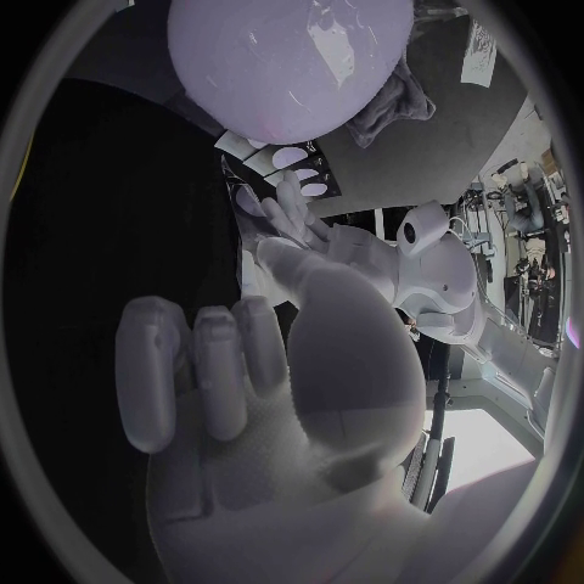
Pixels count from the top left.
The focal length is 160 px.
How far away from the viewer does pixel (x=259, y=166) sit, in centimeters? Roughly is fine. Just the number.
Answer:
34
Is the separation between pixel (x=366, y=168) and the camera under 10 cm? Write 1 for yes and 0 for no.
Answer:
0
quick check: pixel (x=287, y=125) or pixel (x=378, y=144) closer to cam?
Answer:
pixel (x=287, y=125)
Where along the depth axis is pixel (x=271, y=110), counting from the camera, in centimeters? Roughly is fine. Just the number.
Answer:
7
how far is pixel (x=366, y=168) from pixel (x=271, y=110) in real life
Give it in centimeters. Roughly is fine. Just the number.
Answer:
38
Which of these is closer to the viewer: pixel (x=402, y=138) or pixel (x=278, y=135)?
Answer:
pixel (x=278, y=135)
